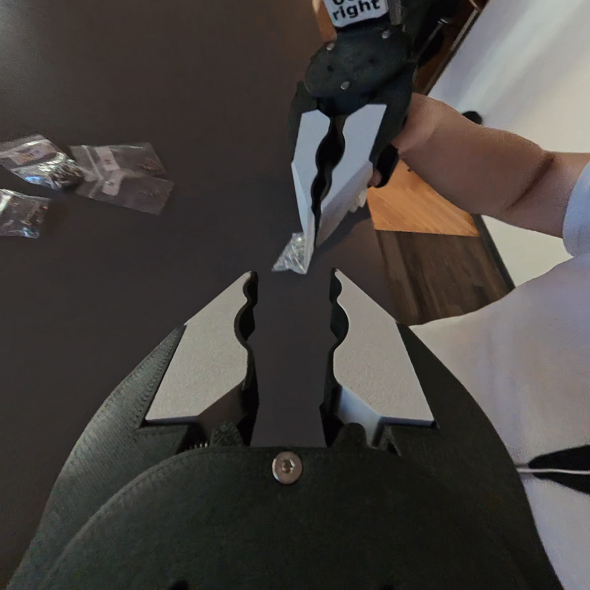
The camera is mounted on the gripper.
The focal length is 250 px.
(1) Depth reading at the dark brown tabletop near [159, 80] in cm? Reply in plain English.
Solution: 27.3 centimeters from the camera.
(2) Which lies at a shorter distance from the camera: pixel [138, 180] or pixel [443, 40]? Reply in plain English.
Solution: It looks like pixel [138, 180] is nearer.
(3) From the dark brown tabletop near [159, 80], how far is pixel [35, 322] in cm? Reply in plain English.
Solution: approx 28.0 centimeters
